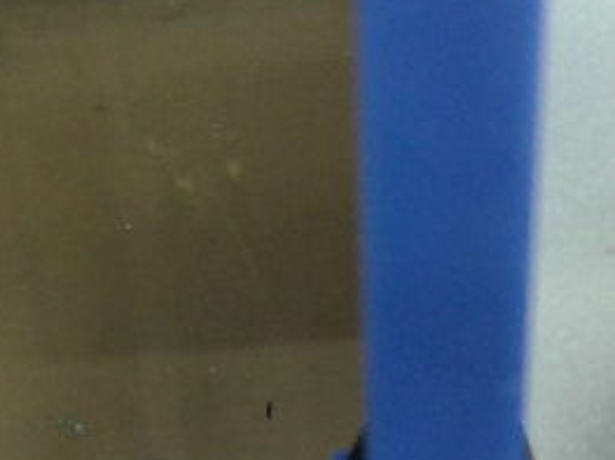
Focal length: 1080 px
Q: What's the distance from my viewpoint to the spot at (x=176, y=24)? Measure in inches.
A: About 11.1 in
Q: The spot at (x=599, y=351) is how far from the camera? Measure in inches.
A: About 12.6 in
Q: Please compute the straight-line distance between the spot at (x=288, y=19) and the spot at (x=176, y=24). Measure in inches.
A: About 1.2 in
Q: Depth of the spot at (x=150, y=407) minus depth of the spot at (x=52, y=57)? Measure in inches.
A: About 1.9 in
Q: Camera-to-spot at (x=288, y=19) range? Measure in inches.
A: About 11.1 in
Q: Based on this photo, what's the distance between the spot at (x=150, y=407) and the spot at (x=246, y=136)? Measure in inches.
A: About 3.6 in
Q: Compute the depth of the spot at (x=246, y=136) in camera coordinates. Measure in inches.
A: About 11.6 in
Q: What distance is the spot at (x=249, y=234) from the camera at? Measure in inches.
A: About 12.2 in
